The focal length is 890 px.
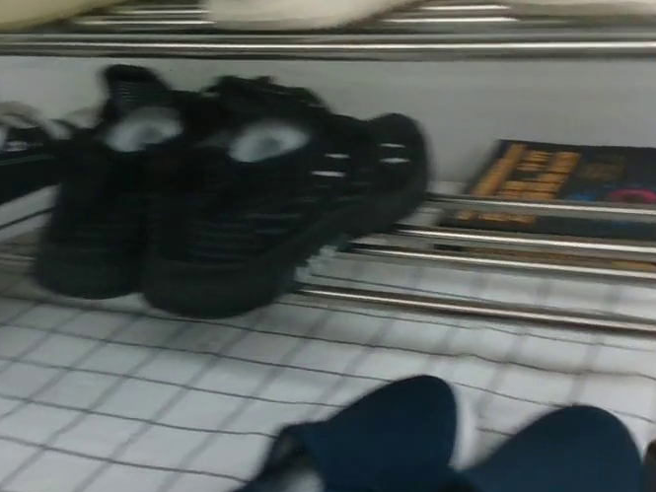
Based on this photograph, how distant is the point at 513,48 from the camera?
422mm

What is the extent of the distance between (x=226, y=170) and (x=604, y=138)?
17.98 inches

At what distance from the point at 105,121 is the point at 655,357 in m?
0.38

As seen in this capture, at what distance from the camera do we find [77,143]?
1.740 feet

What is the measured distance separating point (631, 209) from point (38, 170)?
1.378 feet

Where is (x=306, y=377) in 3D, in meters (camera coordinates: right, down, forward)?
(-0.014, 0.084, 0.570)

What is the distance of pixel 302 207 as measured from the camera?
51.9 cm

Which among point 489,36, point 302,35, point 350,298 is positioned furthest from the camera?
point 350,298

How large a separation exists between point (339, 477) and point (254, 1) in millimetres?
253

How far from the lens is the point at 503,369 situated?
553 millimetres

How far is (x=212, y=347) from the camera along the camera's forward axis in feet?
2.03

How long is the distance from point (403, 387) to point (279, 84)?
0.730 ft

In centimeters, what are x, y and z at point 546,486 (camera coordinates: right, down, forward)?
(8.7, 9.6, 35.0)

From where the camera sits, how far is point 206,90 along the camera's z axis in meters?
0.57

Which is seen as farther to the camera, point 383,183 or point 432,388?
point 383,183

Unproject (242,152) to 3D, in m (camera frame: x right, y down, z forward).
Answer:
(-0.050, -0.054, 0.525)

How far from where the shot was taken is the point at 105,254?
52.6 cm

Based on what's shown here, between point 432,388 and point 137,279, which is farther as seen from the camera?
point 137,279

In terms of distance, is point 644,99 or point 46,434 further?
point 644,99

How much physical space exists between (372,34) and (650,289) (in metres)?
0.28

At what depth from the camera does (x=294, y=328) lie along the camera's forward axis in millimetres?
630

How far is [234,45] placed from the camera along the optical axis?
483mm

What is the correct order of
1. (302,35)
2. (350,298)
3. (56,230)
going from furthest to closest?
(350,298) > (56,230) > (302,35)
